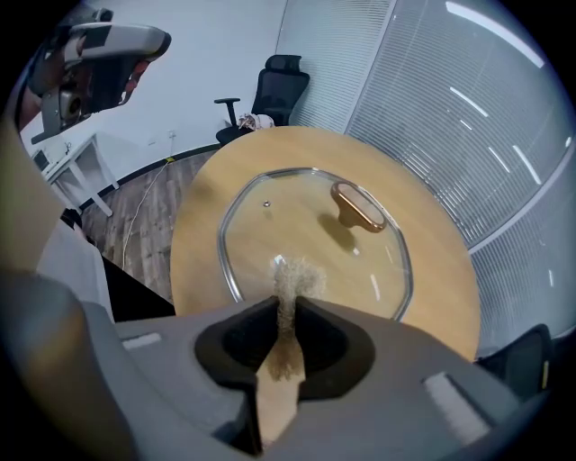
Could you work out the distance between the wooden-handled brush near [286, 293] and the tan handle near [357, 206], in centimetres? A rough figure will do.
11

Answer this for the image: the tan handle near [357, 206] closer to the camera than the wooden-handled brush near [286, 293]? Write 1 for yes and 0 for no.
0

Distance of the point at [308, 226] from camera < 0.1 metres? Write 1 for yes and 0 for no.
0

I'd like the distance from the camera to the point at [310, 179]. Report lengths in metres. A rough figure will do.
0.27

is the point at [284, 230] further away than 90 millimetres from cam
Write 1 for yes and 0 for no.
1

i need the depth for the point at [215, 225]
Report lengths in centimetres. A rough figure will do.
17

